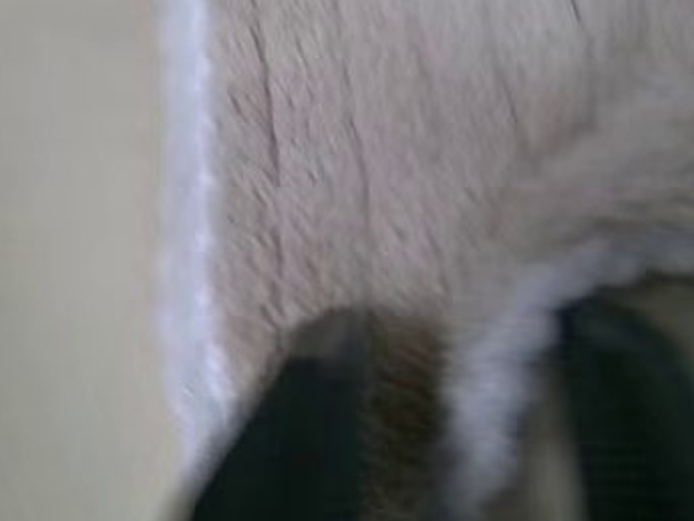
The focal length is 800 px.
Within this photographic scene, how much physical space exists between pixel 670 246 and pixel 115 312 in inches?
2.81

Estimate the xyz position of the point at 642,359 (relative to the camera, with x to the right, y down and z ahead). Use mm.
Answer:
(29, 10, 75)

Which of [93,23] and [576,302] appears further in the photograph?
[93,23]

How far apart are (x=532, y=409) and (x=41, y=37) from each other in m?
0.09

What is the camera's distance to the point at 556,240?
9.5 centimetres

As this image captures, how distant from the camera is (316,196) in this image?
105 mm

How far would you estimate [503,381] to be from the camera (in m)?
0.09

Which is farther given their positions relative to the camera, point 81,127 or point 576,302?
point 81,127

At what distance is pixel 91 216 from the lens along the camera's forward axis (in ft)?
0.37

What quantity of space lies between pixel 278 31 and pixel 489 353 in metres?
0.06

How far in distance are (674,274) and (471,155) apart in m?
0.03

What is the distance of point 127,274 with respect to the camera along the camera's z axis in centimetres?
10.9

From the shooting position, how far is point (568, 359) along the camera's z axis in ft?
0.26

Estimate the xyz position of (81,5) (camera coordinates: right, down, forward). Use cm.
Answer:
(-4.2, -4.0, 12.7)

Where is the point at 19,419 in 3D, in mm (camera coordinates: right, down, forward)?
(-43, 21, 105)

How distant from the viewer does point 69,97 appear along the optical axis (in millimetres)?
121

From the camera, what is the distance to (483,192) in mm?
103

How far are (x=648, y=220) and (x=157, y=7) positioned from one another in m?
0.08

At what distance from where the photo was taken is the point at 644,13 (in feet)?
0.35

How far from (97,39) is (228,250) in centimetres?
4.5
